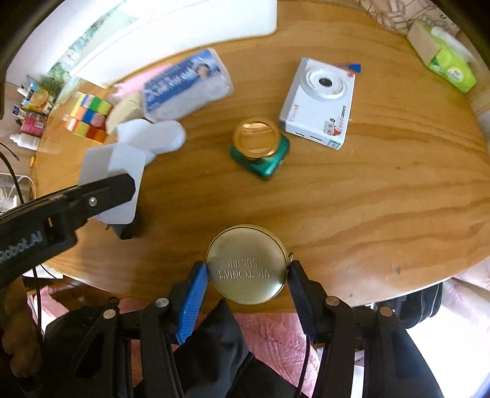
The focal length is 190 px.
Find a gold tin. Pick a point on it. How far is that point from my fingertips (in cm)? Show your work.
Where the fingertips would meet: at (249, 268), depth: about 12.9 cm
Gold tin: at (247, 260), depth: about 11.3 cm
Forward = object depth - fingertip depth = 11.3 - 12.9 = -1.6 cm
Right of the fingertips: about -0.1 cm
Down from the fingertips: about -1.0 cm
Straight-line distance = sqrt(forward^2 + right^2 + down^2) = sqrt((-1.6)^2 + (-0.1)^2 + (-1.0)^2) = 1.9 cm
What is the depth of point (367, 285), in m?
0.151
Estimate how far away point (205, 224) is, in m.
0.176
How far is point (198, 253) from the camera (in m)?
0.177
